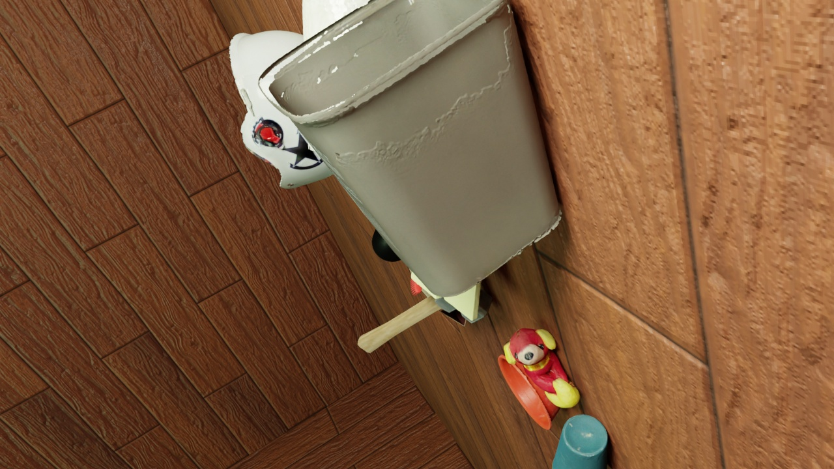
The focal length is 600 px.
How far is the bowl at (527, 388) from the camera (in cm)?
91.8
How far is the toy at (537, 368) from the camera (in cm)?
81.7
